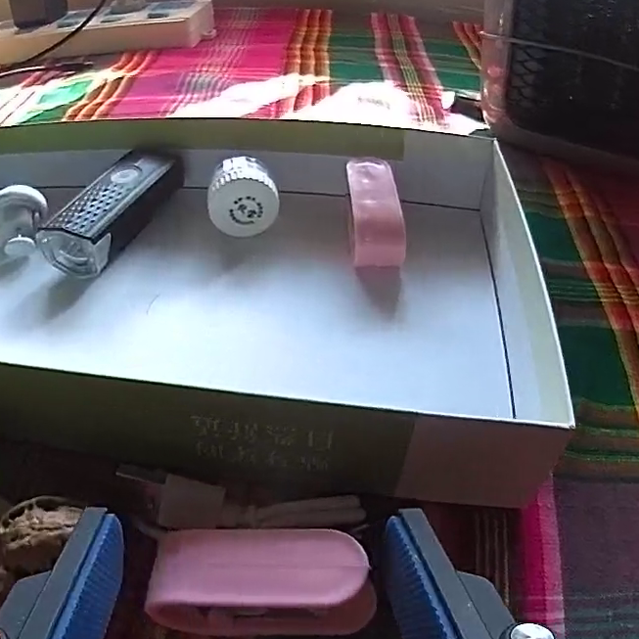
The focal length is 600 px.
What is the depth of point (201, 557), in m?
0.12
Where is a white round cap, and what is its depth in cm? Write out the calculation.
Pixel: (243, 193)
Opposite edges: (238, 156), (246, 237)
Size in pixels = √((246 − 238)² + (237 − 156)²) = 81 px
True size ≈ 3.1 cm
Distance from the camera = focal length × true size ÷ size in pixels = 600 × 3.1 ÷ 81 = 23.0 cm
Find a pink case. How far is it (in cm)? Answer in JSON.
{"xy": [215, 581], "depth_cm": 11.7}
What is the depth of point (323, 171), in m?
0.24
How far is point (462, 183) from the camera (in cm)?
22.8
